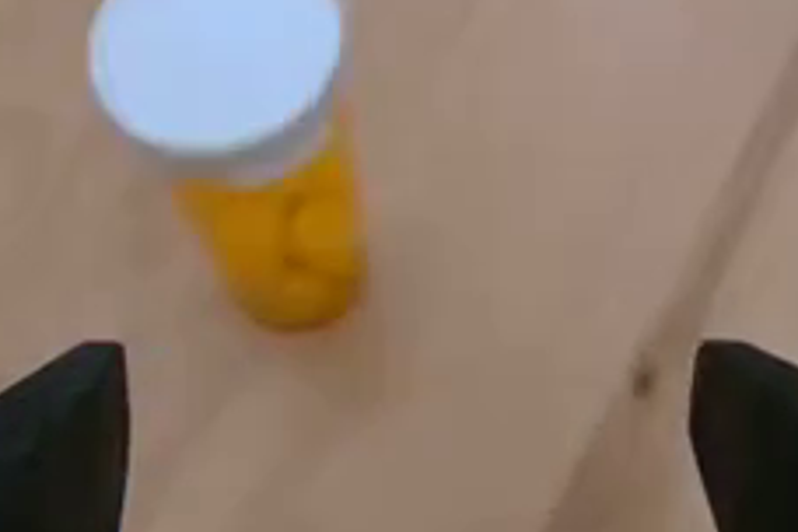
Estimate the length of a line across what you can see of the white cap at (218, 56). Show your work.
Real size: about 2.6 cm
Edges: (92, 56), (341, 56)
Size in the image = 341 - 92 = 249 px
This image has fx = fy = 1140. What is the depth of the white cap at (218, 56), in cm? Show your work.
Depth = focal length * real size / size in the image = 1140 * 2.6 / 249 = 11.9 cm
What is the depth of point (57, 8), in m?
0.194
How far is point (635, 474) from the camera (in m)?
0.152
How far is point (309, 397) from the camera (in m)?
0.162
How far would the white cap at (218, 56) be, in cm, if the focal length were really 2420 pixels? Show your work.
Depth = focal length * real size / size in the image = 2420 * 2.6 / 249 = 25.3 cm
